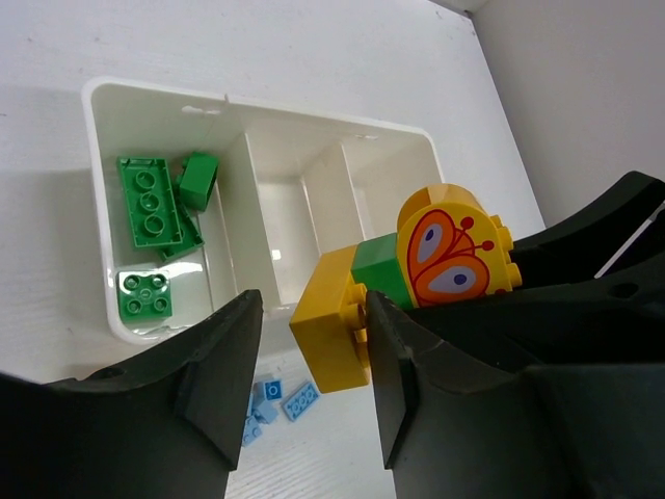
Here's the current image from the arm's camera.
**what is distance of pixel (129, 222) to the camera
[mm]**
About 260 mm

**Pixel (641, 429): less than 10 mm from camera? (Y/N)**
N

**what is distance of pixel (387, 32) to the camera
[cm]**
About 54.8 cm

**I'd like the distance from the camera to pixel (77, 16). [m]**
About 0.304 m

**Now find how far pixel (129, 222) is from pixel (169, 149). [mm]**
About 59 mm

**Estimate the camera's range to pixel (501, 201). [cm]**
About 60.5 cm

